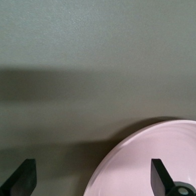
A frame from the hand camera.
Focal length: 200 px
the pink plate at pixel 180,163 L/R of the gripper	right
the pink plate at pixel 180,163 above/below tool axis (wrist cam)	3 centimeters down
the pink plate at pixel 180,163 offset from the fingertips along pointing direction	7 centimeters
